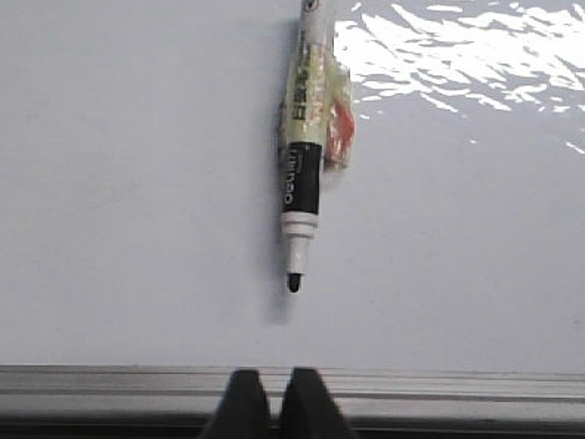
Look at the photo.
Tell me if point (346, 139) is beyond 500 millimetres from the camera. (Y/N)
N
Is distance camera to point (65, 61) smaller than 740 millimetres? (Y/N)
Y
What is the true 3D distance from point (336, 73) to point (65, 61) in millimeters? Digits only.
116
Tell me which of point (579, 16) and point (545, 382) is more distant from the lens.
point (579, 16)
